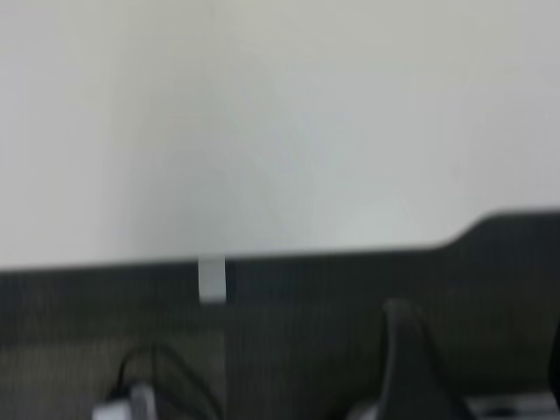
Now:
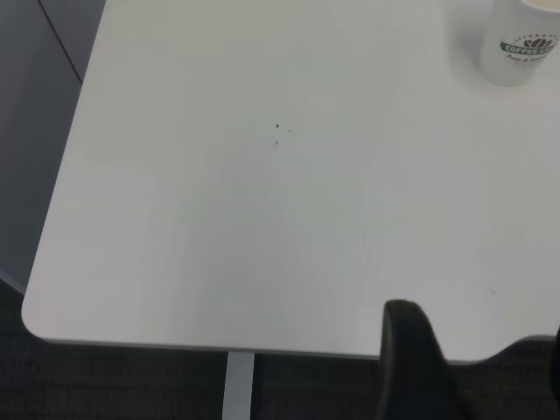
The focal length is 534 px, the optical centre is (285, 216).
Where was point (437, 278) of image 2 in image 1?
[396, 164]
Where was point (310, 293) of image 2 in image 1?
[265, 193]
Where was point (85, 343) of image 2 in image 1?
[32, 268]
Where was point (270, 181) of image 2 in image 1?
[209, 70]
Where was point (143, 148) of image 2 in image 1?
[55, 40]
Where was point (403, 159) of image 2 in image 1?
[356, 30]
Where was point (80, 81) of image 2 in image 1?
out of view
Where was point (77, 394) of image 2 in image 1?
[50, 284]
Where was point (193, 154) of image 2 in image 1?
[116, 43]
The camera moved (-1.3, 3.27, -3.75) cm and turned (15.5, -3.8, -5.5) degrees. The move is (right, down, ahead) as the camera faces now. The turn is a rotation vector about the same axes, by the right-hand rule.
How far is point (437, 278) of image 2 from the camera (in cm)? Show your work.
In image 1: (396, 164)
Lens distortion: small
Corrected for the turn = (396, 164) rotated by (-15.5, 3.8, 5.5) degrees = (433, 323)
Parallax in y = 323 − 278 = 45 px
Pixels from centre = 323 − 216 = 107 px
Depth = (focal length × move down − pixels from centre × move ahead) / parallax = (534 × 3.27 − 107 × (-3.75)) / 45 = (1746.18 − (-401.25)) / 45 = 2147.43 / 45 = 47.7 cm
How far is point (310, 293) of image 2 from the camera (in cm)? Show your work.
In image 1: (265, 193)
Lens distortion: small
Corrected for the turn = (265, 193) rotated by (-15.5, 3.8, 5.5) degrees = (296, 339)
Parallax in y = 339 − 293 = 46 px
Pixels from centre = 339 − 216 = 123 px
Depth = (focal length × move down − pixels from centre × move ahead) / parallax = (534 × 3.27 − 123 × (-3.75)) / 46 = (1746.18 − (-461.25)) / 46 = 2207.43 / 46 = 48.0 cm
